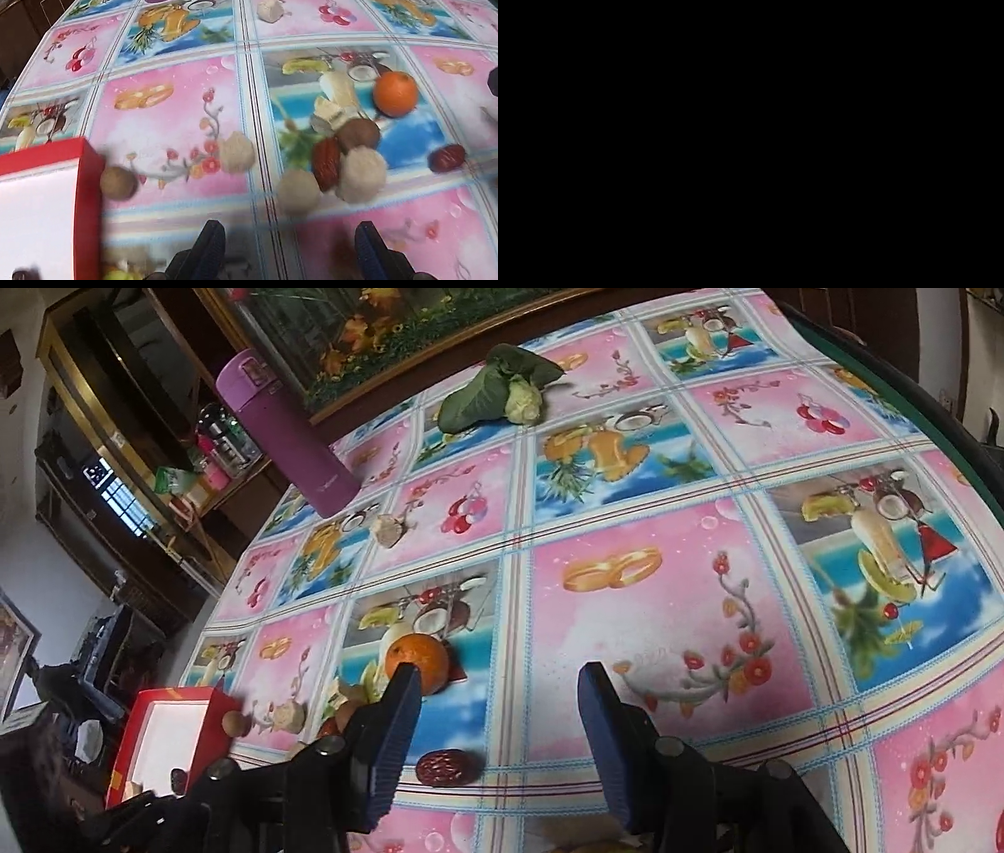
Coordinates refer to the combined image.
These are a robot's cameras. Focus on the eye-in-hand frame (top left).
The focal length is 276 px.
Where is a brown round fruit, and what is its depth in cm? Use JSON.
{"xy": [359, 134], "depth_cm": 15.6}
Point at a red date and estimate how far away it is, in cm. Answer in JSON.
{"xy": [327, 163], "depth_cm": 15.3}
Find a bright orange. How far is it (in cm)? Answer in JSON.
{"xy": [396, 94], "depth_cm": 17.0}
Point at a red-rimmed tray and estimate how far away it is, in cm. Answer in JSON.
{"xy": [90, 210], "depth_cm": 12.6}
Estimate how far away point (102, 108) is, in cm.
18.9
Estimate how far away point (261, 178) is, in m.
0.161
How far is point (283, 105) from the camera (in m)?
0.192
